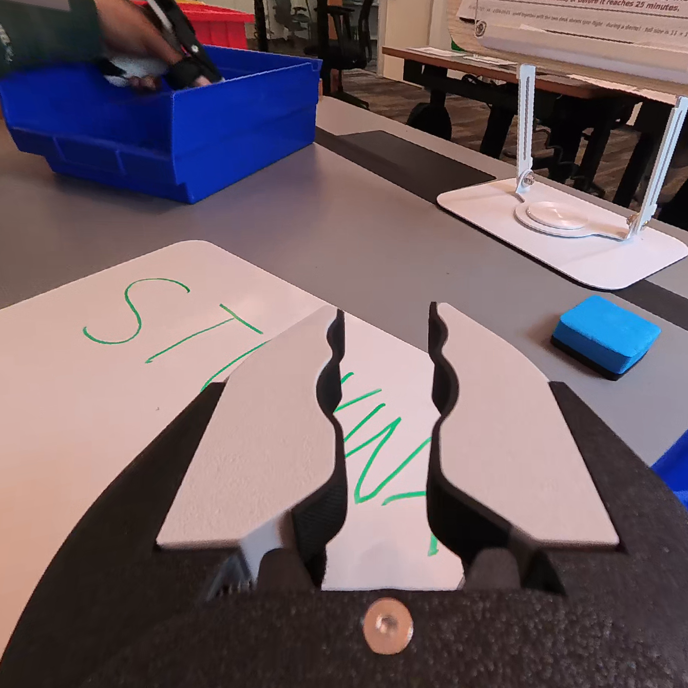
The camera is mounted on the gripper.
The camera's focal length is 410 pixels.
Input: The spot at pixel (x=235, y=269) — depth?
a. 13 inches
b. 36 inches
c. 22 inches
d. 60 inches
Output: a. 13 inches
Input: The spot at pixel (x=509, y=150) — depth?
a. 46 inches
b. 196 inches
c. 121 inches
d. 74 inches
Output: c. 121 inches
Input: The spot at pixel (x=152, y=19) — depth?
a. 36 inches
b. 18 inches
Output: b. 18 inches
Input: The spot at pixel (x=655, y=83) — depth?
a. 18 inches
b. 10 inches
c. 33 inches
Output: b. 10 inches
